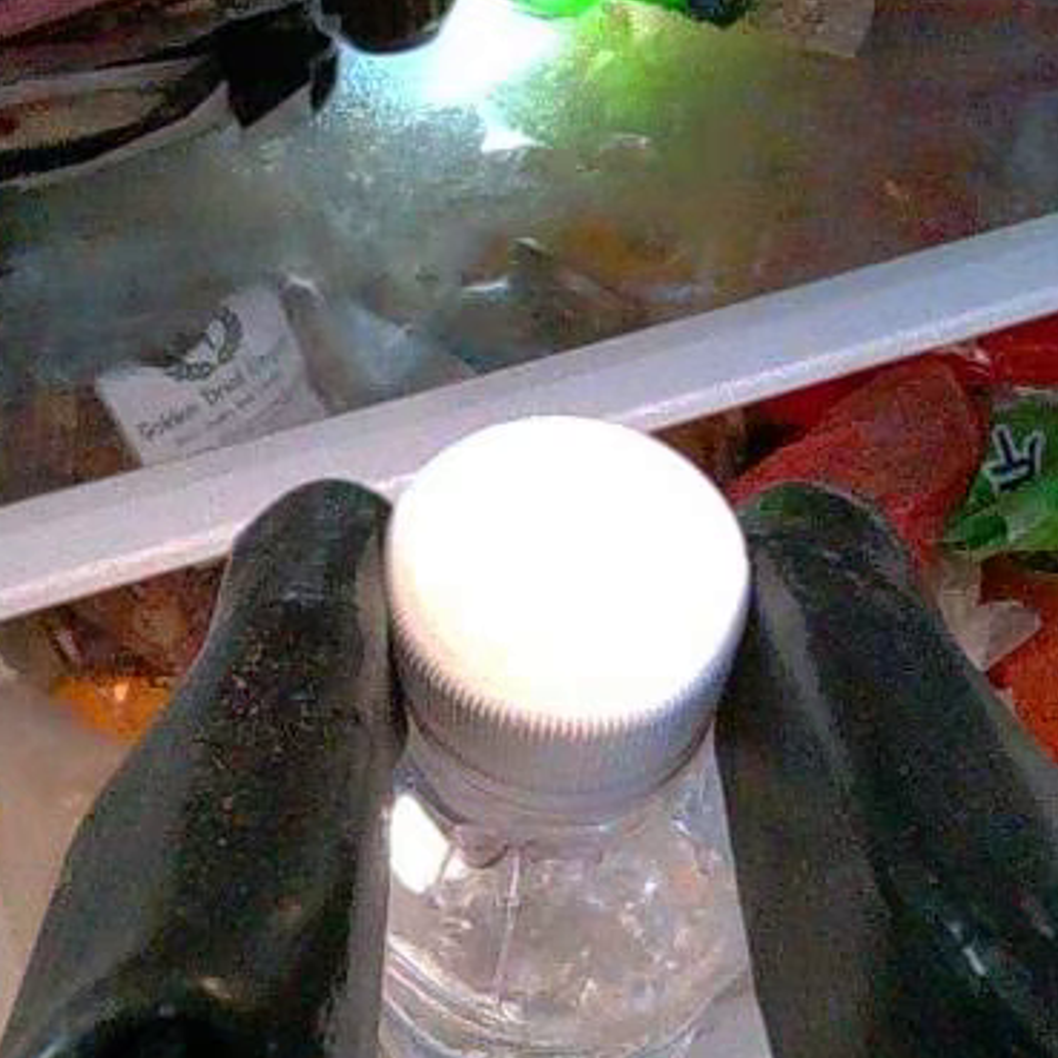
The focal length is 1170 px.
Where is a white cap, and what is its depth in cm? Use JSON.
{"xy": [566, 563], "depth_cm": 8.8}
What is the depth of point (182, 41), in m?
0.450
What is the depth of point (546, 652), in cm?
8.4
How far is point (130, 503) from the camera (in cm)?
32.6
